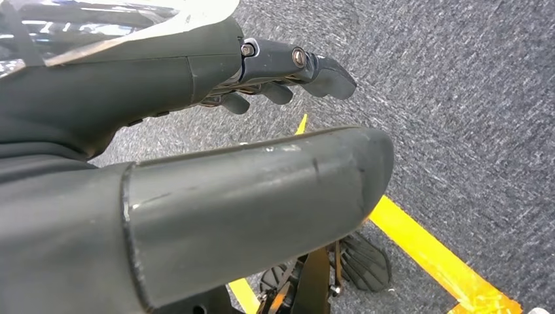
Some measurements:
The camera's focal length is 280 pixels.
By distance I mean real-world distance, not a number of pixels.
### Distance from the spot at (x=152, y=141) to the spot at (x=413, y=14)?
Roughly 0.994 meters in a straight line.

### Is the spot at (x=462, y=301) more in the foreground than the spot at (x=152, y=141)?
Yes.

### Which one's nearer, the spot at (x=530, y=273) or the spot at (x=413, y=14)?
The spot at (x=530, y=273) is nearer the lens.

### camera to the spot at (x=417, y=259) longer than camera to the spot at (x=322, y=48)?
No.

### I want to know how far the spot at (x=366, y=290) is from the camera.
The camera is 0.621 meters from the spot at (x=366, y=290).

